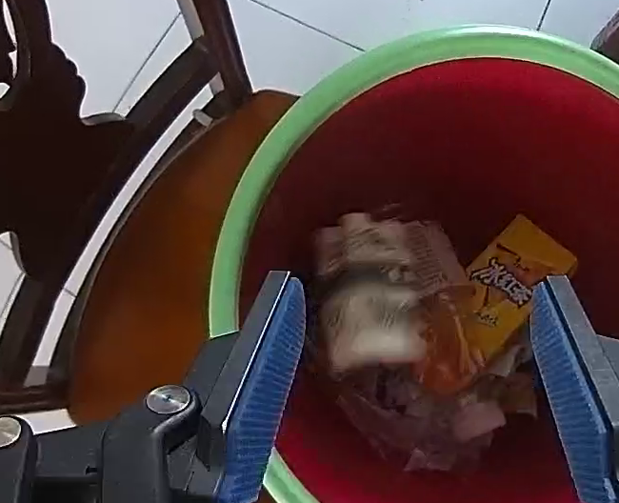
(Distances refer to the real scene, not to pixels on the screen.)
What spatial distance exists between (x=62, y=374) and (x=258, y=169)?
0.349 m

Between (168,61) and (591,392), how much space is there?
3.198 feet

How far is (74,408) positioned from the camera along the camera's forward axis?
46.7 centimetres

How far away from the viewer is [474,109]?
272mm

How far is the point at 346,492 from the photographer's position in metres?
0.254

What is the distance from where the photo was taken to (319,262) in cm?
33.1

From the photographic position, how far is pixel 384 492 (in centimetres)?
29.4

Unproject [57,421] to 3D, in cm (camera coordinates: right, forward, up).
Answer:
(-40.2, 84.4, -28.2)

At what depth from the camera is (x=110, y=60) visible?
0.950 metres

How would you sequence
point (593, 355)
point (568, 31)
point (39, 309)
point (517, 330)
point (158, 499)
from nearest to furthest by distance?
point (158, 499)
point (593, 355)
point (517, 330)
point (39, 309)
point (568, 31)

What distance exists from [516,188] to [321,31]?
705 millimetres

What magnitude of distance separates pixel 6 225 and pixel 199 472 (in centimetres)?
31.2

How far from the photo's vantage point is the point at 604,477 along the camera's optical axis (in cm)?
6.8

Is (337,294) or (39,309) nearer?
(337,294)

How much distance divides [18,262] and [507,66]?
13.18 inches

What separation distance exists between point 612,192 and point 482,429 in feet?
0.564

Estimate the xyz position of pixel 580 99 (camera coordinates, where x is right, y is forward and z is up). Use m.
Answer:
(0.125, 0.244, 0.068)

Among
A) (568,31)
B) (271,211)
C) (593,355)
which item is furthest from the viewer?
(568,31)

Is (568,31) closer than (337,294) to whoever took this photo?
No

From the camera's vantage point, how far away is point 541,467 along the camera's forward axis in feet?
1.053

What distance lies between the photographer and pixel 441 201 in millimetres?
362

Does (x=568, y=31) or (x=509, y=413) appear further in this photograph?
(x=568, y=31)

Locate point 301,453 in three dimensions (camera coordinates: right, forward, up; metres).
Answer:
(-0.006, 0.250, -0.090)
